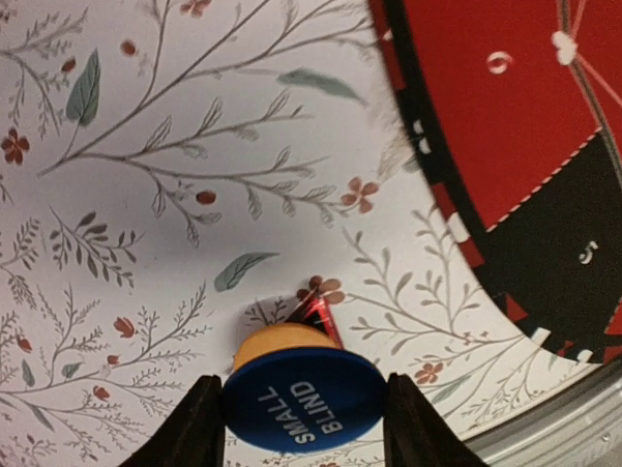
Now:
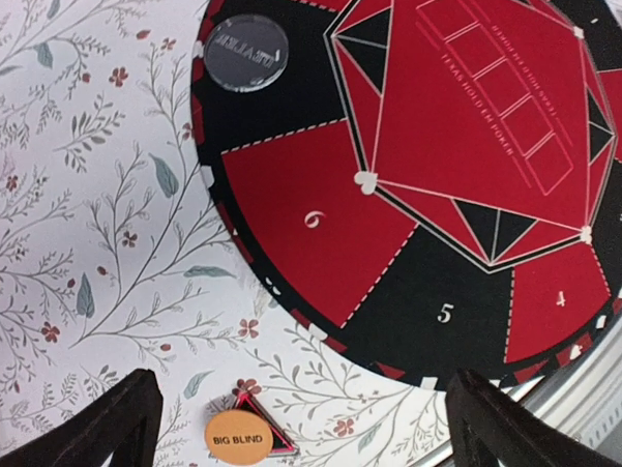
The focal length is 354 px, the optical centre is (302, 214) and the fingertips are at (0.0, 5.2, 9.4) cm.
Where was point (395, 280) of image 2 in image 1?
[562, 188]
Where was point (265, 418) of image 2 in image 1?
[334, 344]
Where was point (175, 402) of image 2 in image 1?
[196, 293]
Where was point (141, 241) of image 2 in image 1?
[213, 9]
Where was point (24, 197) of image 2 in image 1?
out of view
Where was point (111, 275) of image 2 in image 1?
[143, 58]
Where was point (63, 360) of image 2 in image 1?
[26, 195]
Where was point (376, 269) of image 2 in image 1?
[548, 165]
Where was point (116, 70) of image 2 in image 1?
out of view
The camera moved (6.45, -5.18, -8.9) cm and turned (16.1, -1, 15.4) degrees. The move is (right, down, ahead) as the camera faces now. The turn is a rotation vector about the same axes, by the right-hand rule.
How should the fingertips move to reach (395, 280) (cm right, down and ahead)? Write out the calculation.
Same point in image 1: (562, 188)
Lens distortion: too large to triangulate
Estimated depth ≈ 23.1 cm
Right of the camera ≈ 6.3 cm
Down from the camera ≈ 4.5 cm
Offset = (right, down, depth) − fingertips = (6.3, 4.5, 23.1) − (0.0, 5.2, 9.4) = (6.3, -0.7, 13.7) cm
Between the fingers? no
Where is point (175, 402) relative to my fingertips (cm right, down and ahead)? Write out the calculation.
Same point in image 1: (196, 293)
Lens distortion: too large to triangulate
Estimated depth ≈ 22.2 cm
Right of the camera ≈ -9.3 cm
Down from the camera ≈ 13.7 cm
Offset = (right, down, depth) − fingertips = (-9.3, 13.7, 22.2) − (0.0, 5.2, 9.4) = (-9.3, 8.5, 12.8) cm
Between the fingers? no
